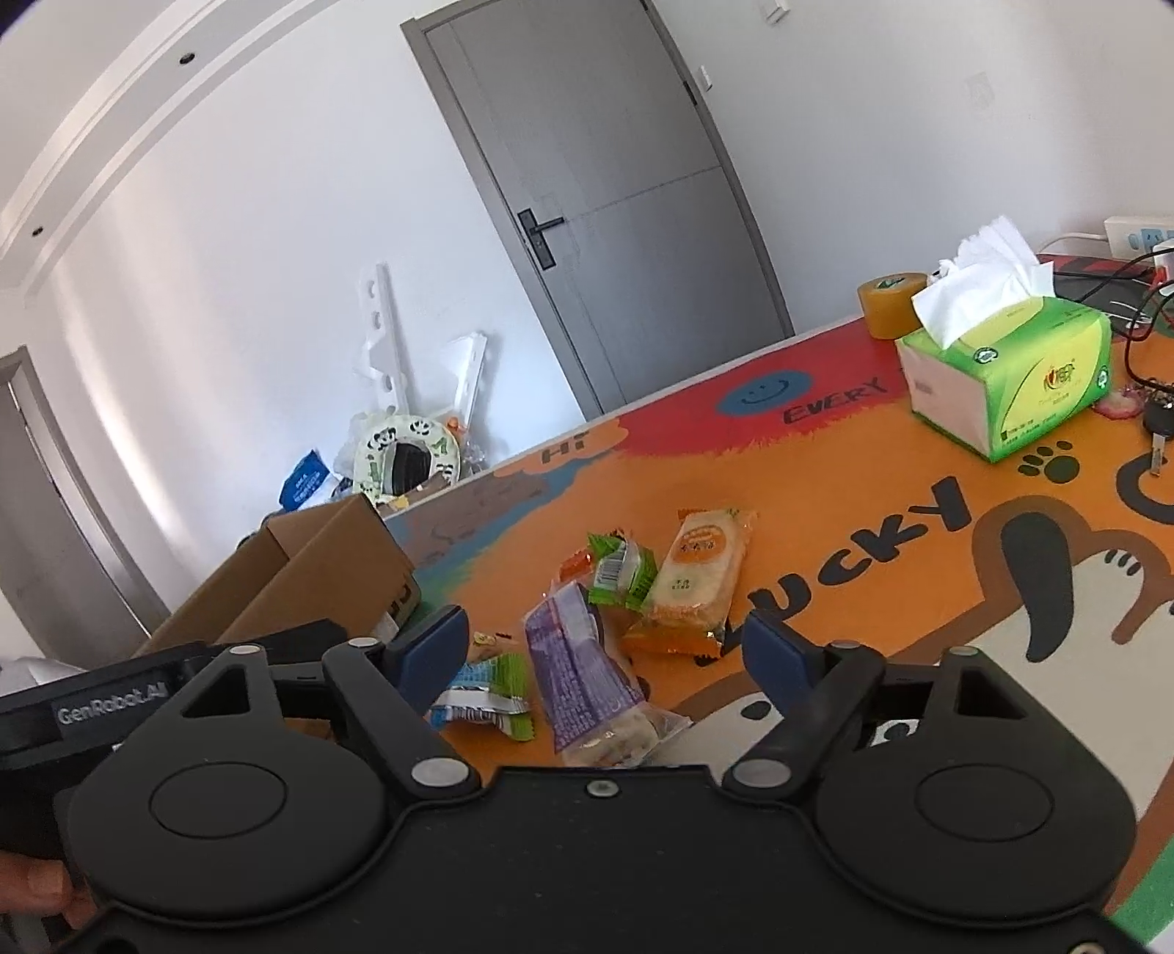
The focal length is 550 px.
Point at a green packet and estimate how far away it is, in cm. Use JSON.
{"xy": [625, 568], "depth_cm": 28.3}
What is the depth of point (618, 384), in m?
2.019
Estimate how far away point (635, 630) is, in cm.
25.6
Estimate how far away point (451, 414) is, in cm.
183.9
